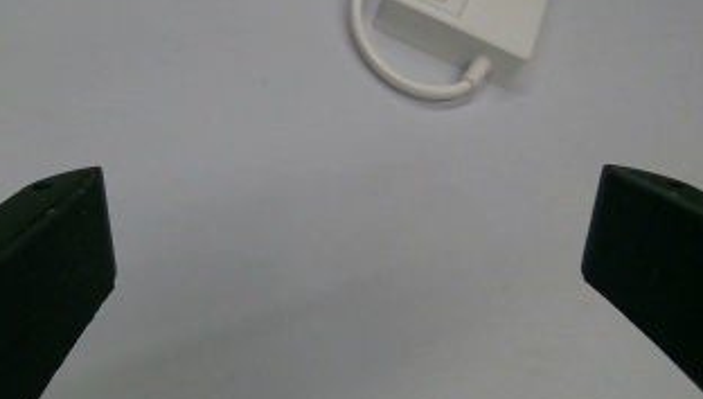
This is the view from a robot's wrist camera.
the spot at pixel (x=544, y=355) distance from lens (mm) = 214
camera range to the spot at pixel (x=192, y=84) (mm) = 235
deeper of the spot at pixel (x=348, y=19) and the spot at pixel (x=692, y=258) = spot at pixel (x=348, y=19)
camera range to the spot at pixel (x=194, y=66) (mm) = 240
